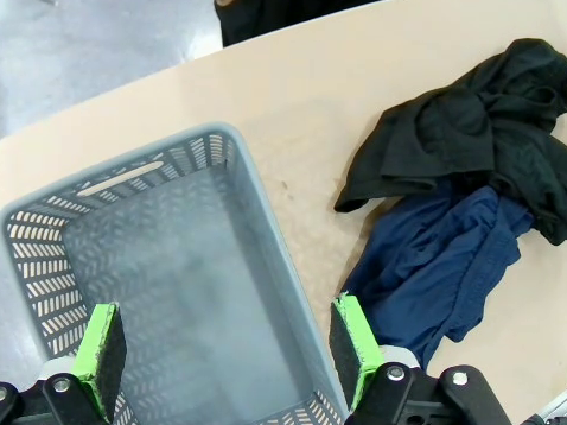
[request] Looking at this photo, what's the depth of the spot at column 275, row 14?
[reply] 692mm
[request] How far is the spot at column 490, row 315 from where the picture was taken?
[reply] 483mm
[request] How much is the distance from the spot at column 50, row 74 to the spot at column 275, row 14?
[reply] 987mm
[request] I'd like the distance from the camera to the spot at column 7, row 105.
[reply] 1250mm
